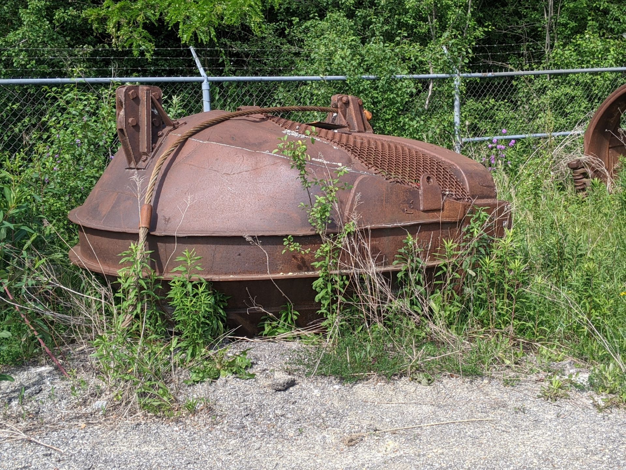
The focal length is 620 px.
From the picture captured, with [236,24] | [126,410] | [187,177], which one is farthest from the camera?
[236,24]

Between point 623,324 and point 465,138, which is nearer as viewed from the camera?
point 623,324

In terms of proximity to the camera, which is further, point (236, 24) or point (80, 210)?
point (236, 24)

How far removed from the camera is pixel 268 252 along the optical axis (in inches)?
142

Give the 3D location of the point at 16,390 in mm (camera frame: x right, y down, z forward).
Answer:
(-1677, 876, 3500)

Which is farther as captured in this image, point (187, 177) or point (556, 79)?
point (556, 79)

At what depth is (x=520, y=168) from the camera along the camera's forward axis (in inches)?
271

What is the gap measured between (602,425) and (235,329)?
210cm

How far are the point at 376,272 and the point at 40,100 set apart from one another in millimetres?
4960

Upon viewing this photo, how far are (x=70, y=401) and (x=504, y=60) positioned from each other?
11.7 meters

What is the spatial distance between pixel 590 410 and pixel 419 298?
45.3 inches

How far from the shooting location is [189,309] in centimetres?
353

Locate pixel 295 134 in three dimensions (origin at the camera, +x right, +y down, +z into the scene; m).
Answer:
(-0.12, -0.66, 4.10)

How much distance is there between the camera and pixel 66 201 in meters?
5.21

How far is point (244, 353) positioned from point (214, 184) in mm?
1012

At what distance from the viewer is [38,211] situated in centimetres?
491

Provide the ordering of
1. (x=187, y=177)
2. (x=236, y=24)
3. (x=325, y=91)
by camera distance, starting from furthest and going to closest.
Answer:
1. (x=236, y=24)
2. (x=325, y=91)
3. (x=187, y=177)

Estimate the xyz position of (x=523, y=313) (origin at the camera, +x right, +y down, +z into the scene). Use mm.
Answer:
(1394, 521, 4098)

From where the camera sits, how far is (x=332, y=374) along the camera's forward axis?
3553 mm

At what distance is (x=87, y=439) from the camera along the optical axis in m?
2.98

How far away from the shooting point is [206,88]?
638 centimetres

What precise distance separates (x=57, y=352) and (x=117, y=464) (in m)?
1.48

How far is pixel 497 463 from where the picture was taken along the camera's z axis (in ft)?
8.71
